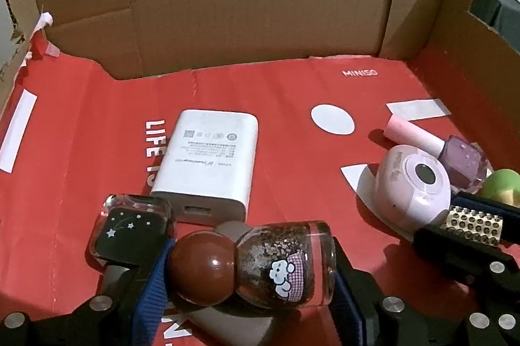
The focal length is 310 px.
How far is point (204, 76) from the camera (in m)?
0.23
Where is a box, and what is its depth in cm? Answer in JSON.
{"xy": [247, 12], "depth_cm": 20.9}
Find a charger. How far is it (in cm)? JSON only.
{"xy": [209, 156], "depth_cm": 14.5}
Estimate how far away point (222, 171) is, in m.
0.14
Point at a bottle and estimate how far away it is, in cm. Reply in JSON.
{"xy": [252, 268], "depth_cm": 9.4}
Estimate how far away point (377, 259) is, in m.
0.14
